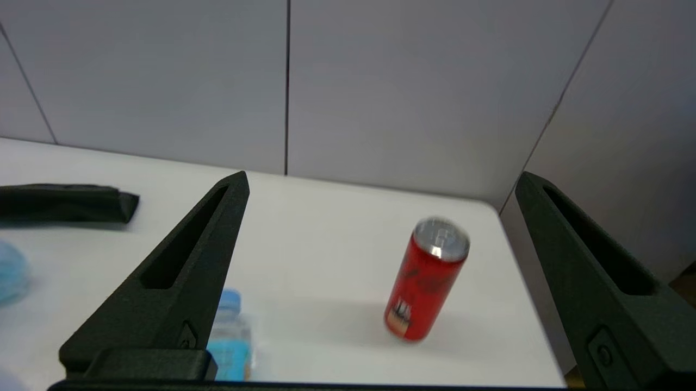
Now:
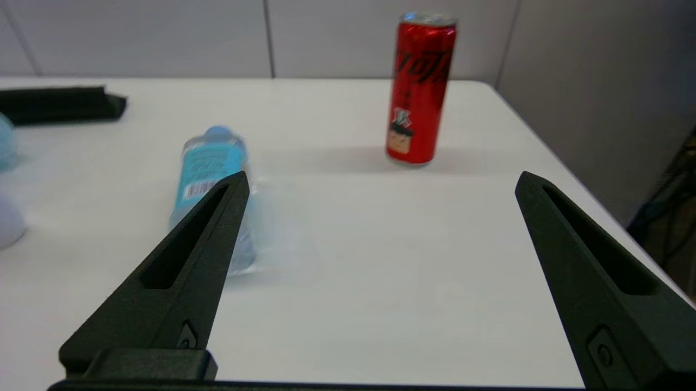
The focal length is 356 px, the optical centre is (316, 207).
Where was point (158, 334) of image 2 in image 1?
on the gripper
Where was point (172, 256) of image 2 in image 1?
on the gripper
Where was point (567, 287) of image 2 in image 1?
on the gripper
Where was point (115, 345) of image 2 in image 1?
on the gripper
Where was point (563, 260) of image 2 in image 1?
on the gripper
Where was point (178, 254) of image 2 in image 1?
on the gripper
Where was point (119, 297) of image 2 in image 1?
on the gripper
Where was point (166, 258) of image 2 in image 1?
on the gripper
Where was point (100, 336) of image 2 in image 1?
on the gripper
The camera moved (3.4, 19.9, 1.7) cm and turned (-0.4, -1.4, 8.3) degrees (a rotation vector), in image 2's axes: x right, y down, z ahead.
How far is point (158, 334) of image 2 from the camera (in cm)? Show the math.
In image 1: it moves with the camera, so can't triangulate
Estimated depth ≈ 6.8 cm
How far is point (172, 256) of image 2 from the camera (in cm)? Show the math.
In image 1: it moves with the camera, so can't triangulate
Estimated depth ≈ 9.0 cm
